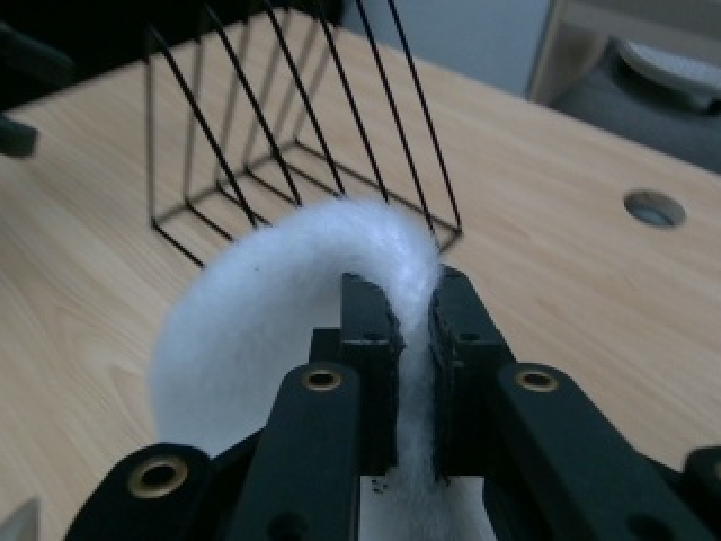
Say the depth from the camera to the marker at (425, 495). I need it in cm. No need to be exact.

Can't see any marker

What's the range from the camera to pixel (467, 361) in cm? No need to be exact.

8 cm

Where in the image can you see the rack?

(300, 136)

